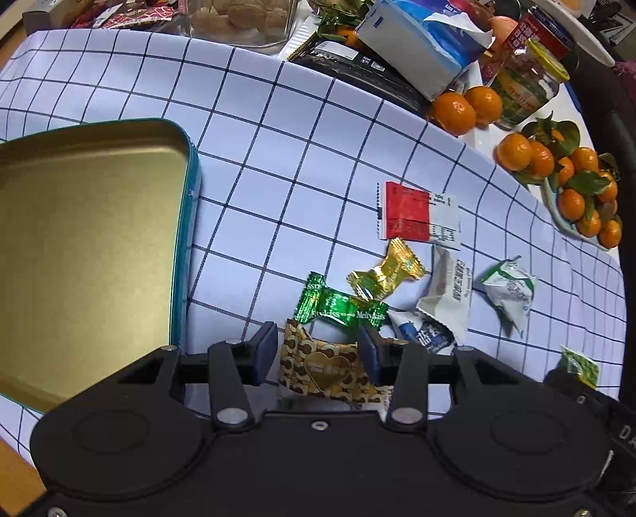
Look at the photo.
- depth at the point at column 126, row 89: 7 inches
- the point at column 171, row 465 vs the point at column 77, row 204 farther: the point at column 77, row 204
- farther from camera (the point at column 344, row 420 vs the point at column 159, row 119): the point at column 159, row 119
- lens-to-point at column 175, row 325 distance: 6 inches
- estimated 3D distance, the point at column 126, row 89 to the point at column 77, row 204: 4 inches
